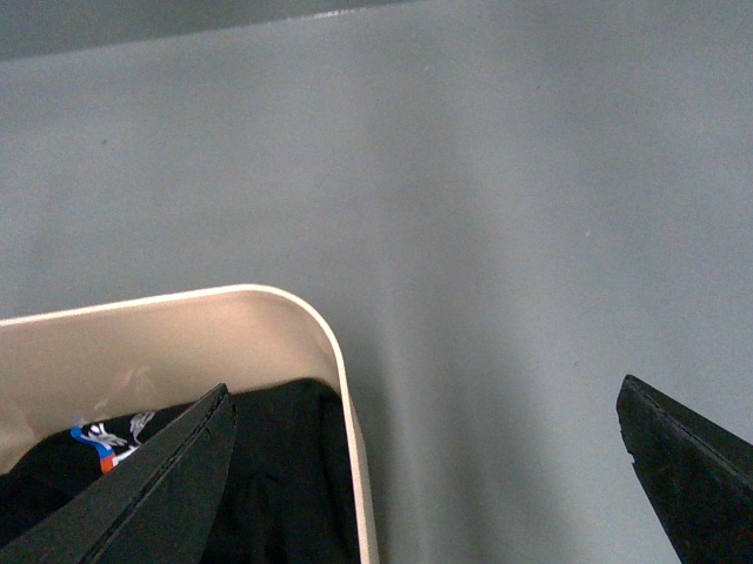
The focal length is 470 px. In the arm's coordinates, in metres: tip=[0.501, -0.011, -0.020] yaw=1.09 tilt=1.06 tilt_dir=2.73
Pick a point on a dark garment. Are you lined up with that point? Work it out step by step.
Dark garment: pixel (286, 510)
Spot straight below the gripper: (424, 518)
Offset right in the picture ~ -0.089 m
Offset up in the picture ~ -0.003 m
Picture right, in the arm's axes = (cos(yaw), sin(yaw)) = (cos(1.09), sin(1.09)) = (0.462, 0.887)
Picture up, in the arm's axes = (-sin(yaw), cos(yaw)) = (-0.887, 0.462)
Move = offset right * picture right + offset up * picture up = -0.089 * (0.462, 0.887) + (-0.003) * (-0.887, 0.462) = (-0.038, -0.080) m
New position = tip + move = (0.501, -0.011) + (-0.038, -0.080) = (0.463, -0.091) m
Distance to move = sqrt((-0.038)**2 + (-0.080)**2) = 0.089 m
Lined up (within 0.02 m)? 0.089 >= 0.02, so no
